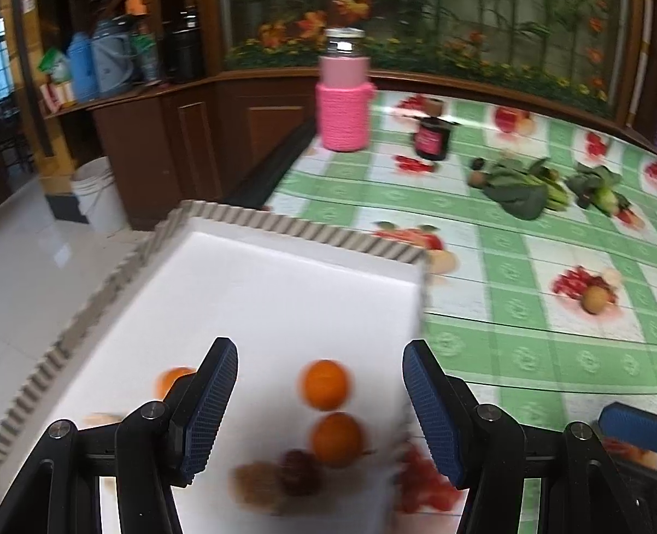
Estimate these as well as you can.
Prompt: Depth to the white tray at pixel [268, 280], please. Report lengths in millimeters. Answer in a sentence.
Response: The white tray at pixel [268, 280] lies at roughly 275 millimetres from the camera.

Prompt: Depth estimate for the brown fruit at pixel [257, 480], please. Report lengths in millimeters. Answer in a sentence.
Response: The z-distance from the camera to the brown fruit at pixel [257, 480] is 144 millimetres.

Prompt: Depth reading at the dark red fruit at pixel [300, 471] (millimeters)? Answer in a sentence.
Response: The dark red fruit at pixel [300, 471] is at a depth of 151 millimetres.

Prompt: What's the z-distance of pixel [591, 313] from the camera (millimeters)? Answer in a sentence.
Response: The camera is separated from pixel [591, 313] by 255 millimetres.

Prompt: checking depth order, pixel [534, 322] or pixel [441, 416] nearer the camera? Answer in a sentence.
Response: Pixel [534, 322] and pixel [441, 416] differ in depth, and the closer of them is pixel [441, 416].

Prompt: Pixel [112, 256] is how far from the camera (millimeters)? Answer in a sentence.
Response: From the viewpoint of this photo, pixel [112, 256] is 1462 millimetres away.

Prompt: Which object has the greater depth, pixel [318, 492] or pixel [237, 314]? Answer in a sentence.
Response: For pixel [318, 492] versus pixel [237, 314], the deeper object is pixel [237, 314].

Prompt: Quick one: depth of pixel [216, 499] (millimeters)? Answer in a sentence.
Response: The range from the camera to pixel [216, 499] is 147 millimetres.

